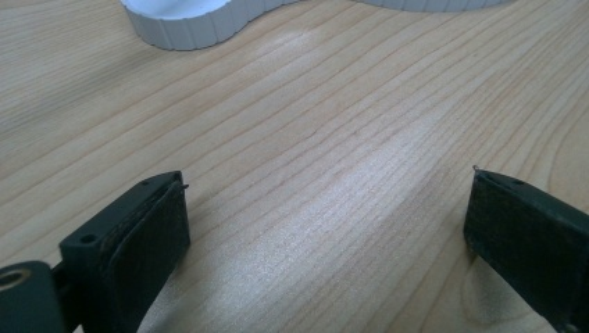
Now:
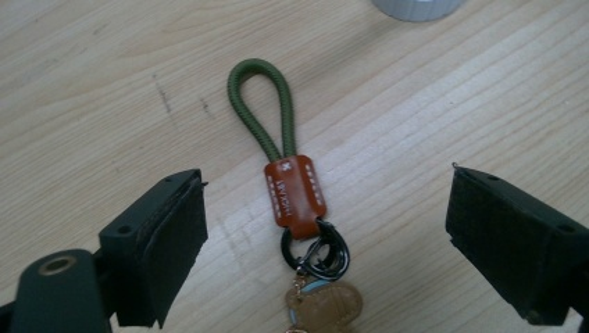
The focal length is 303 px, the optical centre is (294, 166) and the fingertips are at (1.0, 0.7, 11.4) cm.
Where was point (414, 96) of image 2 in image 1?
[166, 136]
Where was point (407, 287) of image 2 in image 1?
out of view
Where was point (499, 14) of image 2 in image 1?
[282, 40]
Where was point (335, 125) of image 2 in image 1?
[37, 186]
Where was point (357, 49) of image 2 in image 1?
[102, 83]
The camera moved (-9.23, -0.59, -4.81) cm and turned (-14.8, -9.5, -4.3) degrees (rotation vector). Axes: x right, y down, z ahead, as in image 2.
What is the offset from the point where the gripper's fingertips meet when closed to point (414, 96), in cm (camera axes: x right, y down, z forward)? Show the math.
Same point in image 1: (166, 136)
Lens distortion: small
Without the rotation = (166, 136) rotated by (14.8, 9.5, 4.3) degrees = (221, 49)
Shift in x = 221 - 414 = -193 px
Pixels from centre = 221 - 294 = -73 px
Depth = (focal length * move right - pixels from centre * move ahead) / shift = (303 * (-9.23) - (-73) * (-4.81)) / (-193) = (-2796.69 - 351.13) / (-193) = -3147.82 / (-193) = 16.3 cm
Right of the camera = (x - centre x) * depth / focal length = (414 - 294) * 16.3 / 303 = 6.5 cm
Down from the camera = (y - centre y) * depth / focal length = (96 - 166) * 16.3 / 303 = -3.8 cm
Offset = (right, down, depth) - fingertips = (6.5, -3.8, 16.3) - (1.0, 0.7, 11.4) = (5.5, -4.5, 4.9) cm
Between the fingers? no
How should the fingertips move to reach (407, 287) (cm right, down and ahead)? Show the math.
Same point in image 1: out of view, so can't triangulate
Depth: about 14.1 cm
Right of the camera = (x - centre x) * depth / focal length = (407 - 294) * 14.1 / 303 = 5.3 cm
Down from the camera = (y - centre y) * depth / focal length = (287 - 166) * 14.1 / 303 = 5.6 cm
Offset = (right, down, depth) - fingertips = (5.3, 5.6, 14.1) - (1.0, 0.7, 11.4) = (4.3, 4.9, 2.7) cm
Between the fingers? no
